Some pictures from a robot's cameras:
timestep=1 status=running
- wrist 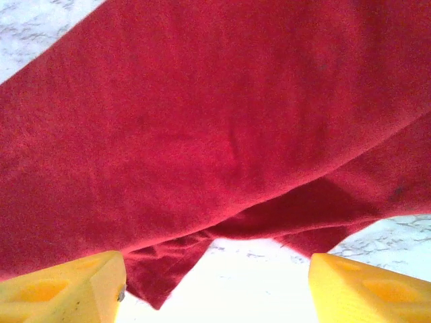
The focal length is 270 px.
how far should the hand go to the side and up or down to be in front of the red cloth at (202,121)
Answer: 1.2 centimetres left and 1.9 centimetres up, then it's aligned.
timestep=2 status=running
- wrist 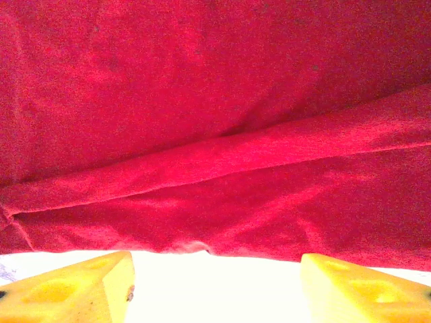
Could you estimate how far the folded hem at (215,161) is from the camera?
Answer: About 18.4 centimetres.
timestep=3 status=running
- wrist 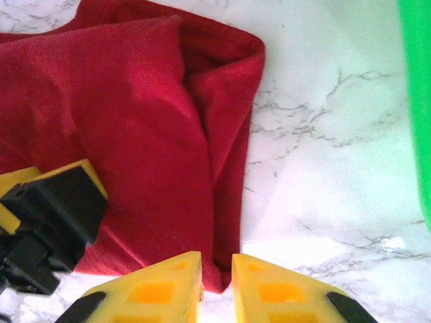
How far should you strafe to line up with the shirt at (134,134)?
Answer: Best guess: 6.0 centimetres left.
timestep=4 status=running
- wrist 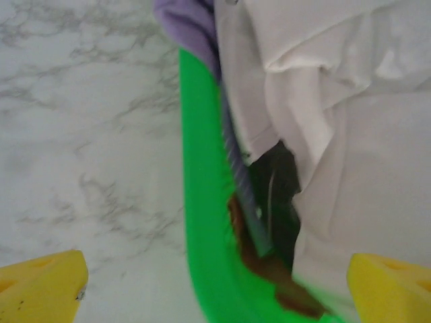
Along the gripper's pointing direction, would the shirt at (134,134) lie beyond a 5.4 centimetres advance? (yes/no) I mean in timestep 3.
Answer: Yes.
